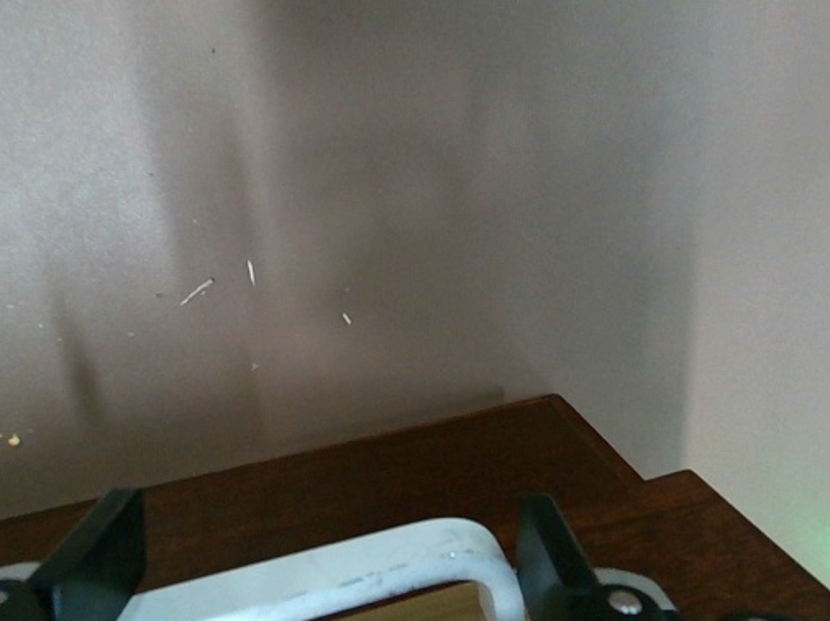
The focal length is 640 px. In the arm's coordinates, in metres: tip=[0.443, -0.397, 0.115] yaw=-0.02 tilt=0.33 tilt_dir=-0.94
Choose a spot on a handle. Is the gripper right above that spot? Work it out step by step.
Handle: at (333, 590)
Spot straight below the gripper: (330, 509)
Offset right in the image ≈ -0.004 m
Offset up in the image ≈ 0.005 m, ignoring height (the point only appears below the landing spot because of the viewpoint)
Image right, in the arm's axes = (cos(yaw), sin(yaw)) = (cos(-0.02), sin(-0.02)) = (1.000, -0.020)
Image up, in the arm's axes = (-sin(yaw), cos(yaw)) = (0.020, 1.000)
Move = offset right * image right + offset up * image up = -0.004 * (1.000, -0.020) + 0.005 * (0.020, 1.000) = (-0.004, 0.005) m
Goal = tip + move = (0.443, -0.397) + (-0.004, 0.005) = (0.439, -0.392) m
Length of the move = sqrt((-0.004)^2 + 0.005^2) = 0.006 m
Lined up (within 0.02 m)? 0.006 < 0.02, so yes
